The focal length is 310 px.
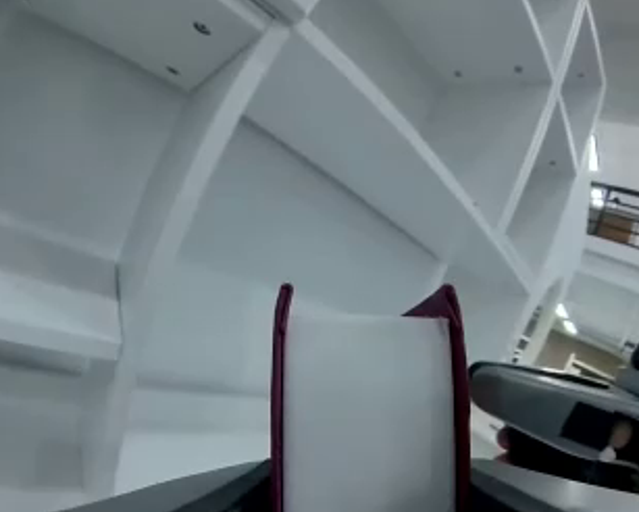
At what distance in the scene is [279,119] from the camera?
394 mm

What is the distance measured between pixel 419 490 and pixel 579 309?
4.371 meters

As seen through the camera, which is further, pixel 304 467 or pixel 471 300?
pixel 471 300

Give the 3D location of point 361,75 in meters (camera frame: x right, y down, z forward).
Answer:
(0.031, -0.148, 0.244)

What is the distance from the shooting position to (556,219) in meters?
0.615

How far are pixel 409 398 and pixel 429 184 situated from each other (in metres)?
0.324

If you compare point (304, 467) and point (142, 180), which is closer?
point (304, 467)

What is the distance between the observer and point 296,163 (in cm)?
50.4

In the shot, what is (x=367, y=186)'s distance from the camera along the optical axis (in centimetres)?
50.0

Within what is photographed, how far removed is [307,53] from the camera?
0.228 metres

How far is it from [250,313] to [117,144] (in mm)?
315

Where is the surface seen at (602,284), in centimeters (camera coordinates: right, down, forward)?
(338.7, 21.9, 292.0)

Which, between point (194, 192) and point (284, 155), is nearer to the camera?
point (194, 192)

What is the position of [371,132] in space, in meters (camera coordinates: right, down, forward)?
(0.051, -0.127, 0.314)

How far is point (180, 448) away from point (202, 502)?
526mm

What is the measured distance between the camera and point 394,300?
2.379ft

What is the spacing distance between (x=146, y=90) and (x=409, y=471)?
44.8cm

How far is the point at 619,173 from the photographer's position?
2831mm

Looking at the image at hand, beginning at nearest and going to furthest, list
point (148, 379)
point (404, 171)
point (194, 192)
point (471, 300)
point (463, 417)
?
point (463, 417), point (194, 192), point (404, 171), point (148, 379), point (471, 300)

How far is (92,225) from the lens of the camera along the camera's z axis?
1.151 ft

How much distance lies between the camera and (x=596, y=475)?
114mm

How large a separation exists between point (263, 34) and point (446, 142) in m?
0.463

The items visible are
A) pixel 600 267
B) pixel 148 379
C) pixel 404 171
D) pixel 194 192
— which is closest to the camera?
pixel 194 192
